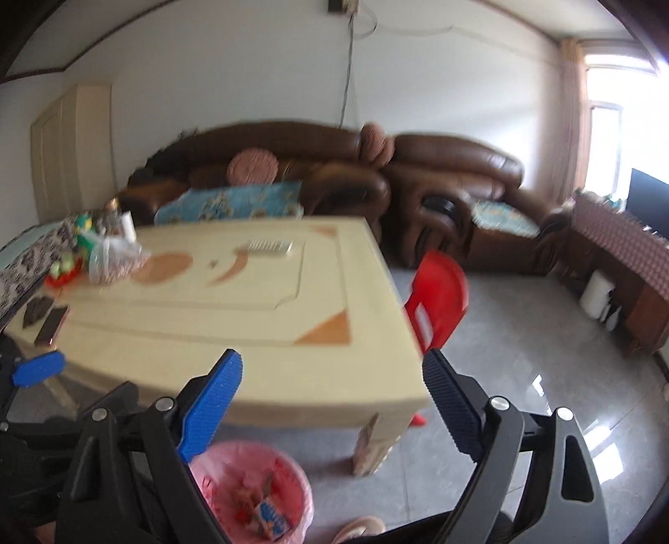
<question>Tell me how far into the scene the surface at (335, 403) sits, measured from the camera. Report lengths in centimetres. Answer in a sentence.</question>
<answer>The surface at (335, 403) sits 33.3cm from the camera.</answer>
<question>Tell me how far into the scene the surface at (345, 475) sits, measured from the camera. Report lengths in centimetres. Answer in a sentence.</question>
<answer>The surface at (345, 475) sits 58.9cm from the camera.</answer>
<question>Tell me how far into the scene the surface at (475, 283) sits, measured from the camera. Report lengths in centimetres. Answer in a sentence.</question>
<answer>The surface at (475, 283) sits 150.6cm from the camera.</answer>
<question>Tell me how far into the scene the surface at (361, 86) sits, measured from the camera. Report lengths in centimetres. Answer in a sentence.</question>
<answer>The surface at (361, 86) sits 167.9cm from the camera.</answer>
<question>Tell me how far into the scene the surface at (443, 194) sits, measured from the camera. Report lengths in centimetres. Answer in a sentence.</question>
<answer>The surface at (443, 194) sits 132.0cm from the camera.</answer>
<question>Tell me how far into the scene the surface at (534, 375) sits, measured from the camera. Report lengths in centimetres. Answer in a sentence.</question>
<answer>The surface at (534, 375) sits 84.3cm from the camera.</answer>
